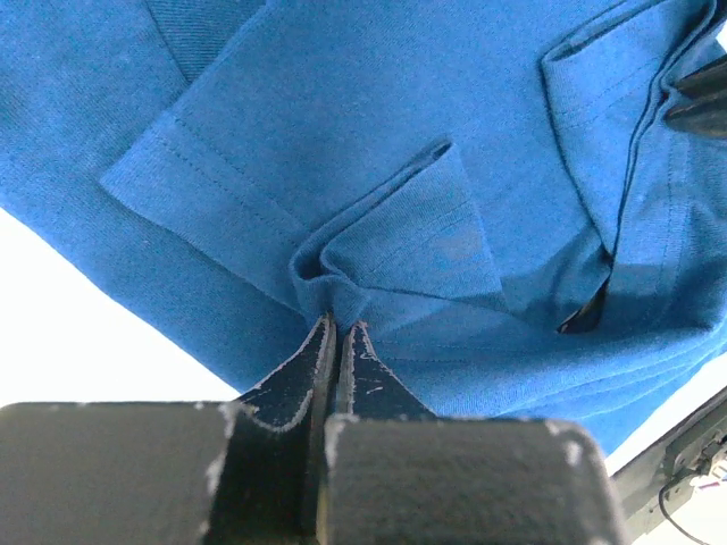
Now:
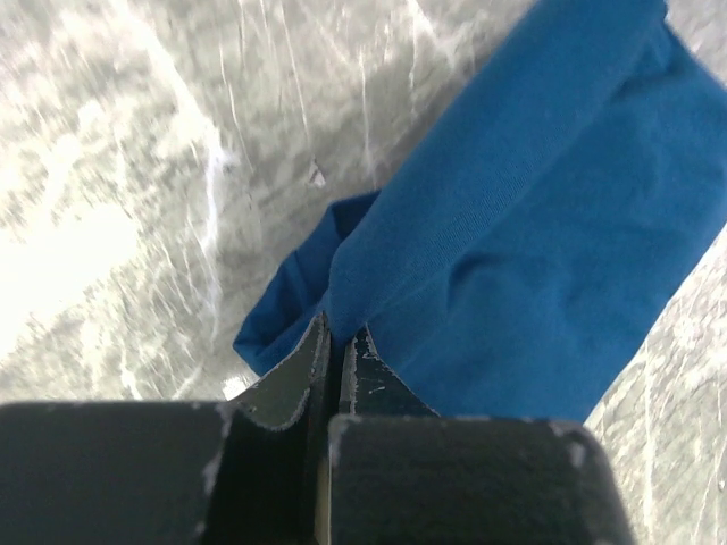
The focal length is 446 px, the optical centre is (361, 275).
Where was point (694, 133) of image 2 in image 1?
out of view
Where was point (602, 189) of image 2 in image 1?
out of view
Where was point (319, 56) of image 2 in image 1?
out of view
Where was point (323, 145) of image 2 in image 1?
out of view
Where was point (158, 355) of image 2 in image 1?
out of view
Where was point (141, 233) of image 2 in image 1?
out of view
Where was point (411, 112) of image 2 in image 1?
out of view
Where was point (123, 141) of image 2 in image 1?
out of view
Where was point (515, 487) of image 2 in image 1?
on the gripper
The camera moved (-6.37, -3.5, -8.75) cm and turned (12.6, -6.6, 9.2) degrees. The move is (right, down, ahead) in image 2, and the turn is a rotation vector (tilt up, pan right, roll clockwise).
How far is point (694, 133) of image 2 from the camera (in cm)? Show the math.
In image 1: out of view, so can't triangulate
Depth by eye ≈ 24.4 cm
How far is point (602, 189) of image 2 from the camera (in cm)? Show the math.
In image 1: out of view, so can't triangulate
Depth by eye ≈ 23.1 cm
